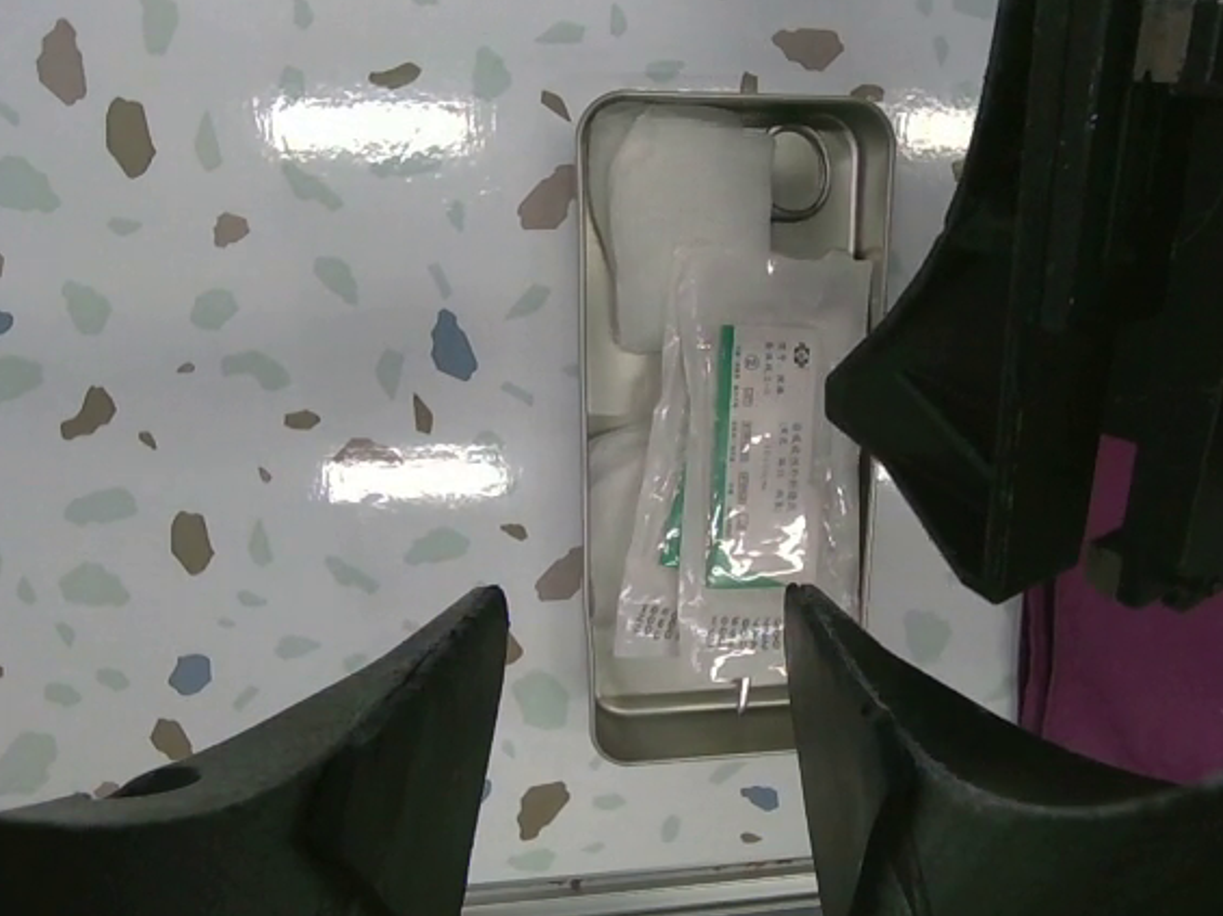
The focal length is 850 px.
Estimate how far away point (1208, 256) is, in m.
0.11
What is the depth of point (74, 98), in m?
0.23
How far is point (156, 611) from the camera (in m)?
0.27
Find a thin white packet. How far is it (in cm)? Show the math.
Location: (769, 325)
Opposite edges: (766, 683), (774, 259)
Size in pixels = √((774 - 766)² + (683 - 259)²) = 424 px
Actual size ≈ 13.3 cm
Distance = focal length × actual size / size in pixels = 850 × 13.3 / 424 = 26.7 cm
